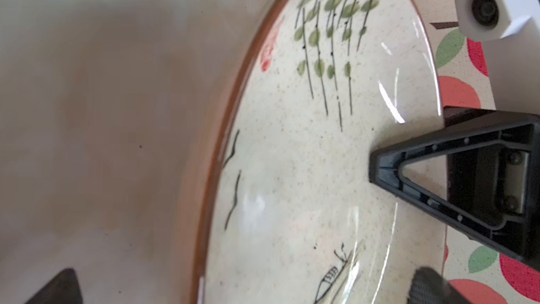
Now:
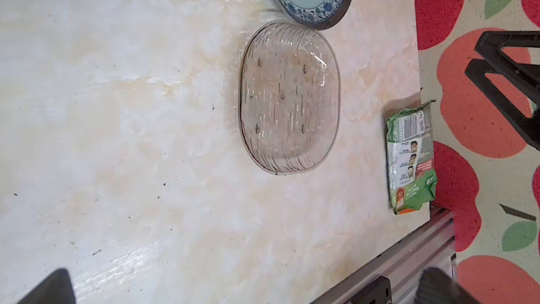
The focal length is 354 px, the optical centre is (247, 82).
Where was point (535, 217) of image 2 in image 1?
hidden
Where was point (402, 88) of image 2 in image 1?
hidden
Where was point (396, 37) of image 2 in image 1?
hidden
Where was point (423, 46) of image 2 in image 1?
hidden
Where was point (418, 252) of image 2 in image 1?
hidden
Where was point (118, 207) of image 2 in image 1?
out of view
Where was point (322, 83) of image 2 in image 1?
hidden
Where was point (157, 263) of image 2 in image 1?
out of view
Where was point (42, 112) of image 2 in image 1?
out of view
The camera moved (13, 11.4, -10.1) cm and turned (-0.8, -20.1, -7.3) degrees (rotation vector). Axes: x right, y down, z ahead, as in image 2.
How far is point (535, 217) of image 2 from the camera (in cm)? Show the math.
Match in image 1: hidden, so can't triangulate
Depth ≈ 51.7 cm
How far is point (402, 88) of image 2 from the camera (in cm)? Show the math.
Match in image 1: hidden, so can't triangulate
Depth ≈ 52.8 cm
